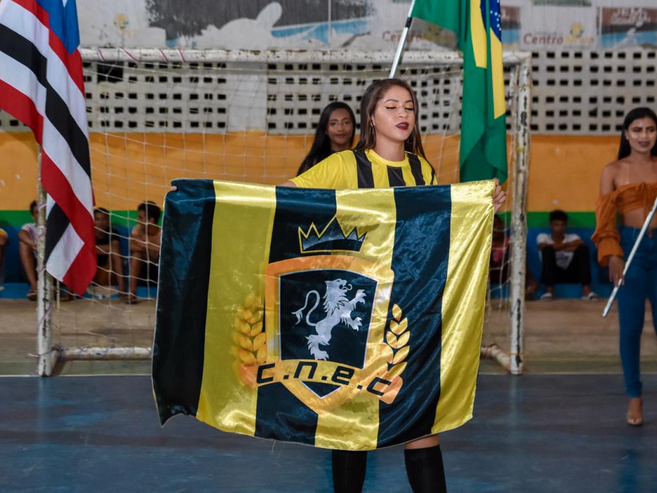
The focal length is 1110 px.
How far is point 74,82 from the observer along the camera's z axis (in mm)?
6361

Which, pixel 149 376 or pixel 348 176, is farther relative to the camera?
pixel 149 376

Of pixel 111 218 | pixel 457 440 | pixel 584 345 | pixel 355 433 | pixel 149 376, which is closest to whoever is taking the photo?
pixel 355 433

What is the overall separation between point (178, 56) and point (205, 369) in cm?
402

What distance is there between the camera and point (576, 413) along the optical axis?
633 centimetres

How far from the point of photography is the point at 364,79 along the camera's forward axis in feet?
37.3

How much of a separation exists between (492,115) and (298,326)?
9.50ft

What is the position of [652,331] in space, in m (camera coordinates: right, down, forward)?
(2.74, 0.72, 9.42)

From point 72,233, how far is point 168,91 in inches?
202

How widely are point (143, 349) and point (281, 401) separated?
156 inches

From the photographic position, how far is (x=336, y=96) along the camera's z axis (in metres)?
11.5

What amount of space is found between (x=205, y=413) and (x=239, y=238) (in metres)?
0.62

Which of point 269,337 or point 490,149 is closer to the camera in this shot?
point 269,337

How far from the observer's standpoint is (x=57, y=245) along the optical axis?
6.43 metres

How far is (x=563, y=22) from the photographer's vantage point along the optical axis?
11777 mm

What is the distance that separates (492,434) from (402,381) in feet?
7.36

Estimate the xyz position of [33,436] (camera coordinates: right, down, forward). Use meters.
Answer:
(-1.51, 0.98, 5.65)

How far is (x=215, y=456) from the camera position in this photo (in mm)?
5329

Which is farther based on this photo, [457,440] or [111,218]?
[111,218]

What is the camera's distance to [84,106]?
21.1ft

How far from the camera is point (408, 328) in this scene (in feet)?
12.3

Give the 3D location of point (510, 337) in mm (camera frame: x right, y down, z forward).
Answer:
(1393, 697, 8506)

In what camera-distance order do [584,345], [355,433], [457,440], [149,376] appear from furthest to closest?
[584,345] > [149,376] > [457,440] > [355,433]
